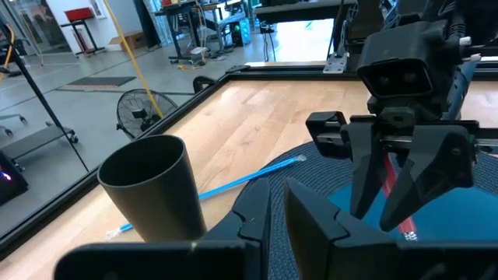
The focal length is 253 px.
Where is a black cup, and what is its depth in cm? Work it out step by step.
Location: (148, 187)
Endpoints: (114, 202), (194, 182)
Apparent size = sqrt((194 - 114)^2 + (202 - 182)^2) = 82 px
Real size: about 6.8 cm
Depth = focal length * real size / apparent size = 253 * 6.8 / 82 = 21.0 cm
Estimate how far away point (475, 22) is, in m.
0.19
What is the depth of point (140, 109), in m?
1.78
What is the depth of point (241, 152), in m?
0.44
